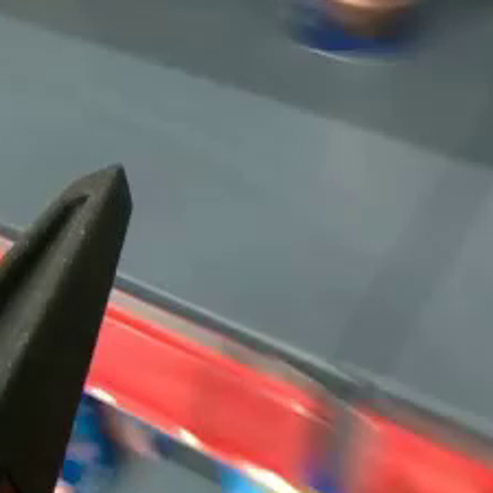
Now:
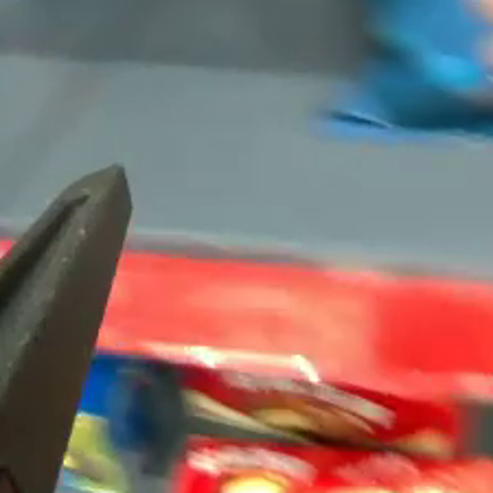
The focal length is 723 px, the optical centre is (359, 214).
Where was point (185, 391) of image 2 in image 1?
hidden
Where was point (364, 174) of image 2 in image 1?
out of view
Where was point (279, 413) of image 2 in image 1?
out of view
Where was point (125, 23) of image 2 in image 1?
out of view
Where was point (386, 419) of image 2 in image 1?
out of view
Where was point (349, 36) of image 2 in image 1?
out of view
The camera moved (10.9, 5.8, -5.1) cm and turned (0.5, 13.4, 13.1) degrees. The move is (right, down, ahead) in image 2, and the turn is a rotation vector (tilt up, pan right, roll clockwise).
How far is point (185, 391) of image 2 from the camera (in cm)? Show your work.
Match in image 1: hidden, so can't triangulate
Estimated depth ≈ 60.1 cm
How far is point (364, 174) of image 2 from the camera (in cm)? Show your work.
Match in image 1: out of view, so can't triangulate
Estimated depth ≈ 31.3 cm
